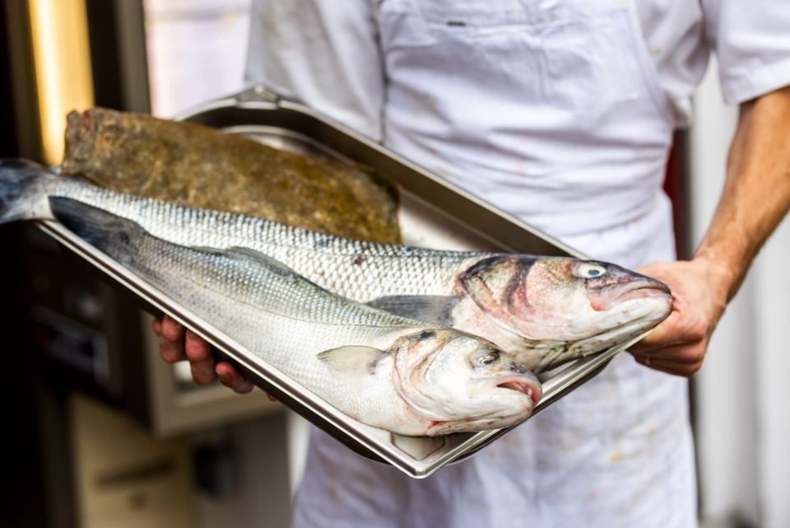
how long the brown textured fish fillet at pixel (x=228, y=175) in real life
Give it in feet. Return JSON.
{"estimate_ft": 1.0}
